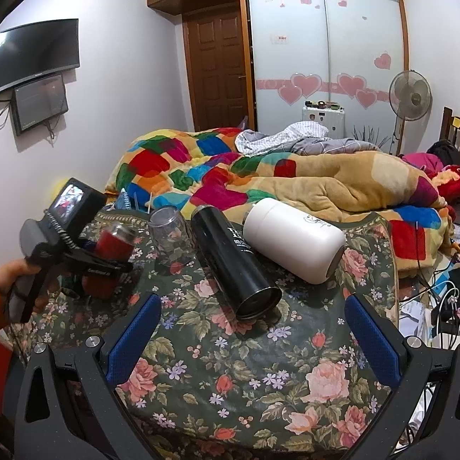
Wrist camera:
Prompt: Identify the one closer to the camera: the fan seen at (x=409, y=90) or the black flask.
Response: The black flask

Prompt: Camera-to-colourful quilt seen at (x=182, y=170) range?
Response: About 85 cm

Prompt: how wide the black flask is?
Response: About 6 cm

